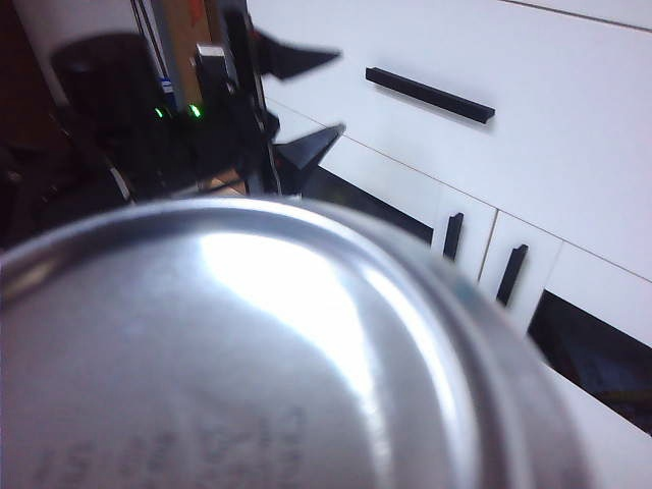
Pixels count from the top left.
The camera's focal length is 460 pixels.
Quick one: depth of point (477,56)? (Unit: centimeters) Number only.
41.5
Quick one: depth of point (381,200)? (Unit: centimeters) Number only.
61.4
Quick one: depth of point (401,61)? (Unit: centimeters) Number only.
47.8
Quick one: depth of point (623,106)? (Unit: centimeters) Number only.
34.8
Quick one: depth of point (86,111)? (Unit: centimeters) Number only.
28.0
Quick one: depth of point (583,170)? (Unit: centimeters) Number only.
39.6
